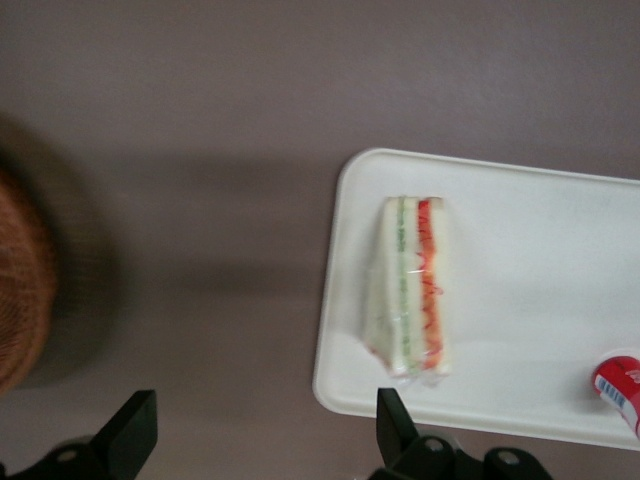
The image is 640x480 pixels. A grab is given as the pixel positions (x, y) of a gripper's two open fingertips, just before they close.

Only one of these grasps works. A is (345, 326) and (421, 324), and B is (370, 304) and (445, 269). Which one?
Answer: B

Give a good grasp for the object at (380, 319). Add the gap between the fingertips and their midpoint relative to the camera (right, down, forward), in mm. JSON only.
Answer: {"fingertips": [[371, 298], [448, 293]], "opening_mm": 67, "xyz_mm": [77, 45, 345]}

